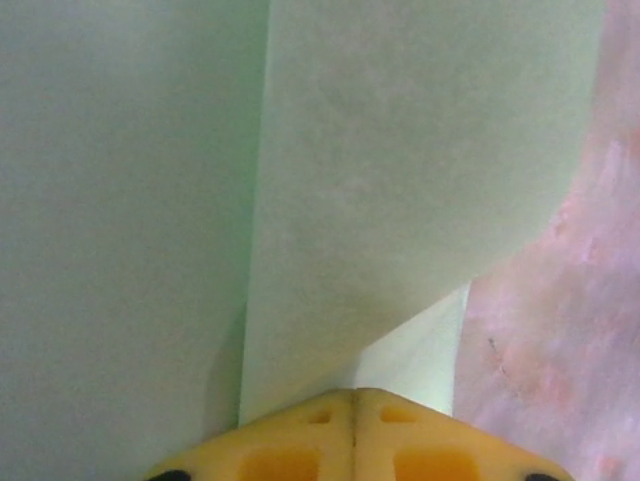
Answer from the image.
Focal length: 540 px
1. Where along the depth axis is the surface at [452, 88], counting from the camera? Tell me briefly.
It's roughly 9.0 cm from the lens.
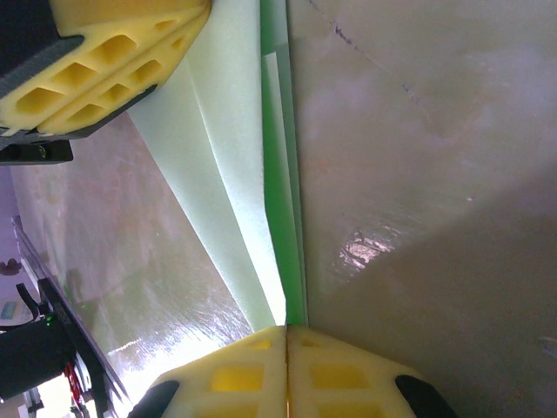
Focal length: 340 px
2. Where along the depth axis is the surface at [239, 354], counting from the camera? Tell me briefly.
It's roughly 7.4 cm from the lens.
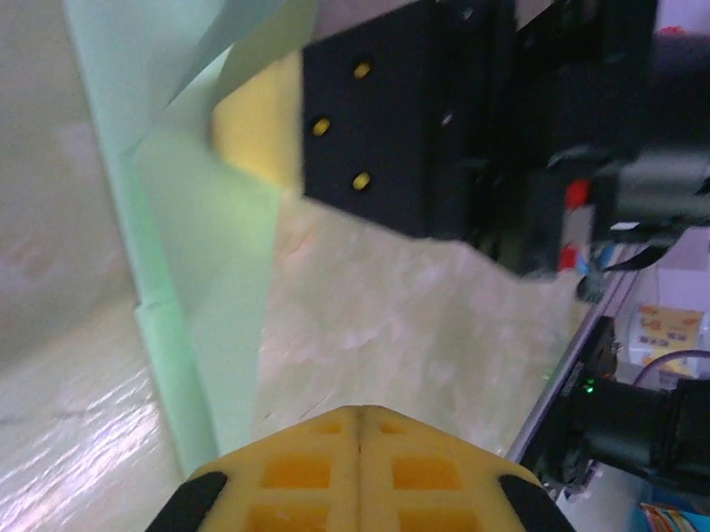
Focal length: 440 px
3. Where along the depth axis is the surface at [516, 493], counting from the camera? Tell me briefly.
It's roughly 5.9 cm from the lens.
